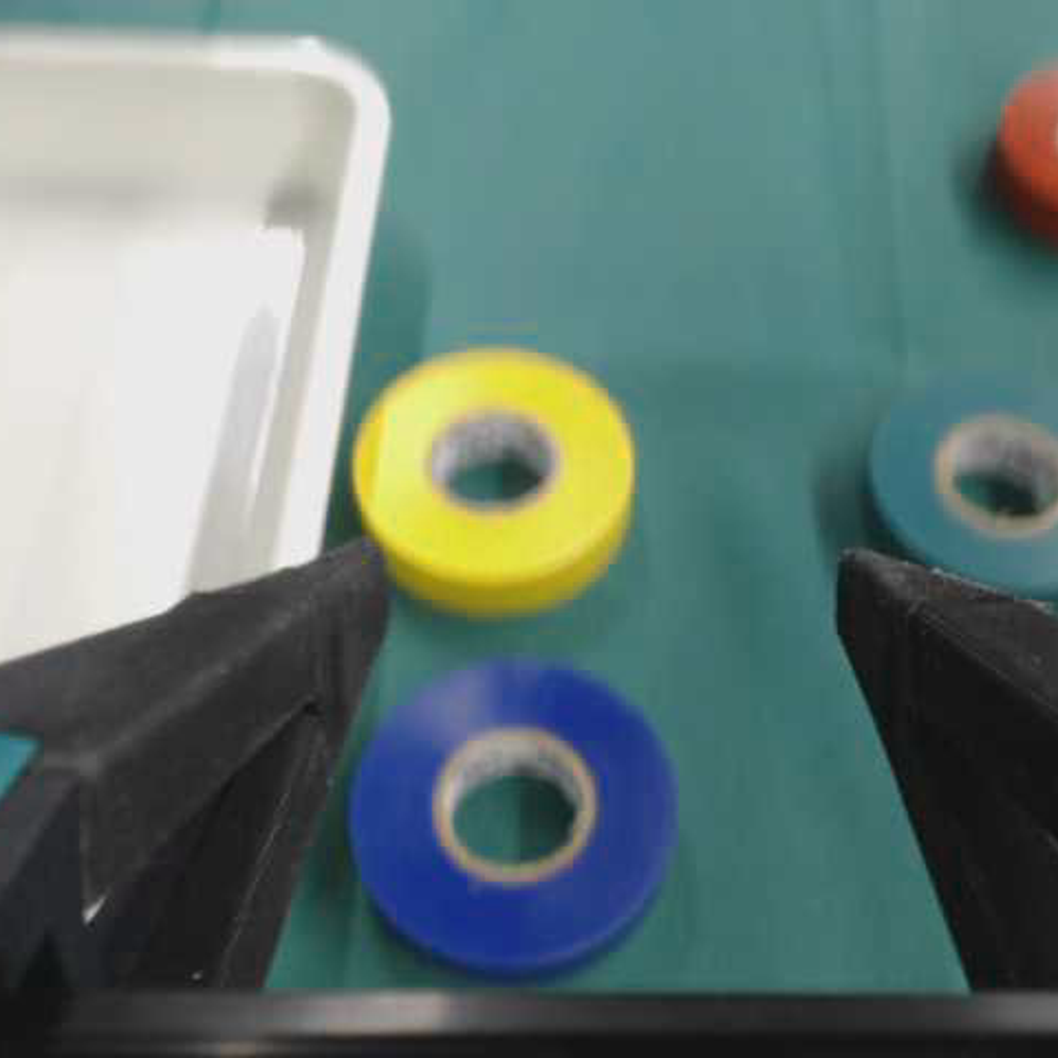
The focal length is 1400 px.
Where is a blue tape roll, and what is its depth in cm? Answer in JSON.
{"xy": [503, 717], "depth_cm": 33.4}
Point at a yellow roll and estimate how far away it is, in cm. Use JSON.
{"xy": [479, 406], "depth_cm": 38.4}
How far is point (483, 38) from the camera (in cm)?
50.1
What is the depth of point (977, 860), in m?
0.128
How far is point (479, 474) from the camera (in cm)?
39.4
